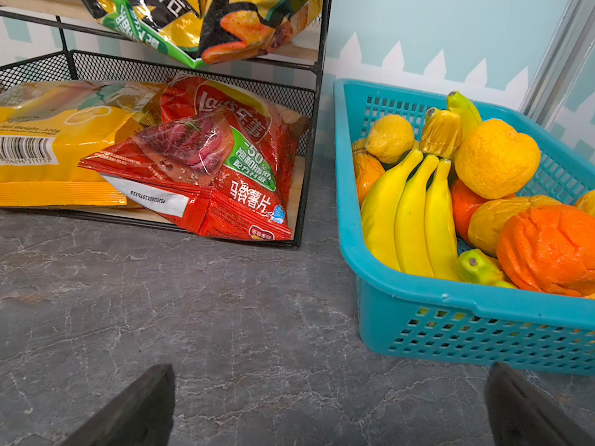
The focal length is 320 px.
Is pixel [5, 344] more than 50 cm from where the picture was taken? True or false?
False
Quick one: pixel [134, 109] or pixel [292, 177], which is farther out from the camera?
Pixel [292, 177]
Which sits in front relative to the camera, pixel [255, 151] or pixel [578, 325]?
Pixel [578, 325]
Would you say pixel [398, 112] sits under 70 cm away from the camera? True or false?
True
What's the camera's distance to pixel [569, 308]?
14.4 cm
